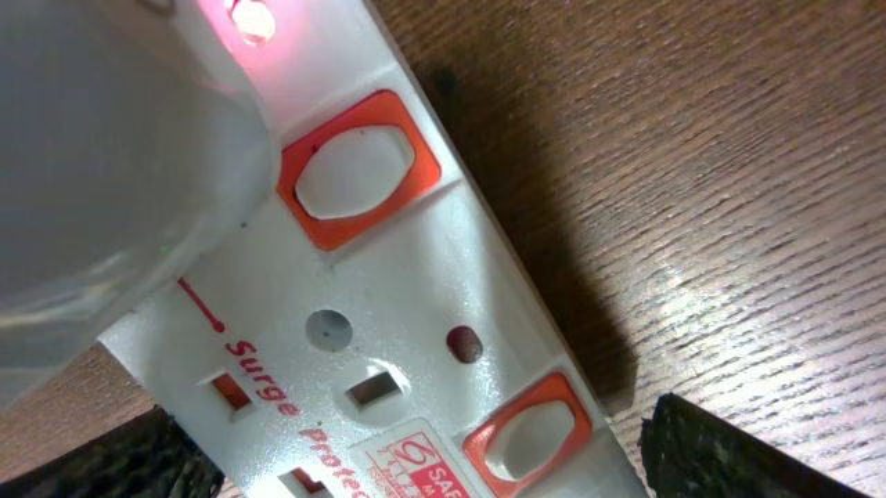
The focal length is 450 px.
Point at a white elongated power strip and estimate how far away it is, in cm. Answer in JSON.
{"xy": [349, 353], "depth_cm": 7.1}
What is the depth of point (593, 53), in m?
0.080
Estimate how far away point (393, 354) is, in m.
0.071
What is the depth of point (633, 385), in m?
0.100
